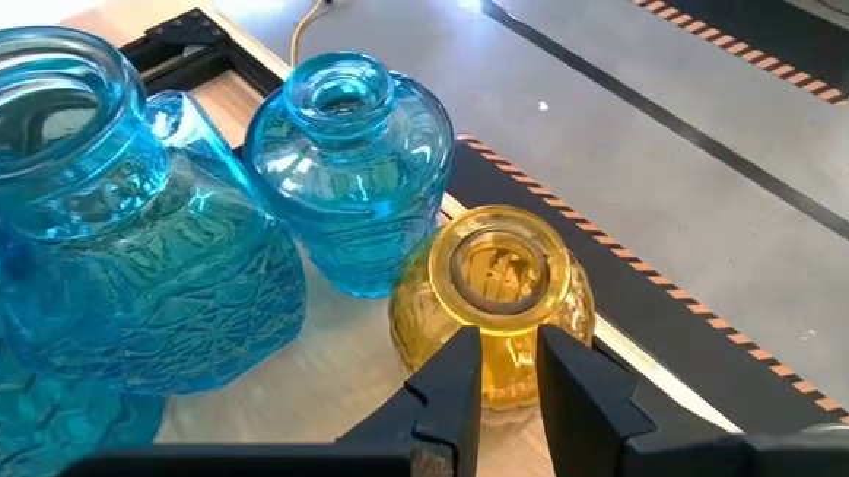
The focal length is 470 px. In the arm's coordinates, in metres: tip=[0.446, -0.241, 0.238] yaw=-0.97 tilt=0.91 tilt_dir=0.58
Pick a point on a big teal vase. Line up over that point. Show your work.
Big teal vase: at (153, 277)
Spot straight below the gripper: (507, 353)
Error right in the image ≈ -0.087 m
Error up in the image ≈ 0.016 m
Image right, in the arm's axes = (cos(yaw), sin(yaw)) = (cos(-0.97), sin(-0.97)) = (0.565, -0.825)
Image up, in the arm's axes = (-sin(yaw), cos(yaw)) = (0.825, 0.565)
Move = error right · image right + error up · image up = -0.087 · (0.565, -0.825) + 0.016 · (0.825, 0.565) = (-0.036, 0.081) m
New position = tip + move = (0.446, -0.241) + (-0.036, 0.081) = (0.410, -0.160) m
Distance to move = √((-0.036)² + 0.081²) = 0.089 m
Already lined up (within 0.02 m)? 0.089 ≥ 0.02, so no
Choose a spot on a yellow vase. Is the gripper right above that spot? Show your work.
Yellow vase: at (493, 277)
Spot straight below the gripper: (507, 353)
Error right in the image ≈ -0.003 m
Error up in the image ≈ 0.021 m
Image right, in the arm's axes = (cos(yaw), sin(yaw)) = (cos(-0.97), sin(-0.97)) = (0.565, -0.825)
Image up, in the arm's axes = (-sin(yaw), cos(yaw)) = (0.825, 0.565)
Move = error right · image right + error up · image up = -0.003 · (0.565, -0.825) + 0.021 · (0.825, 0.565) = (0.016, 0.014) m
New position = tip + move = (0.446, -0.241) + (0.016, 0.014) = (0.462, -0.227) m
Distance to move = √(0.016² + 0.014²) = 0.021 m
Lined up (within 0.02 m)? 0.021 ≥ 0.02, so no
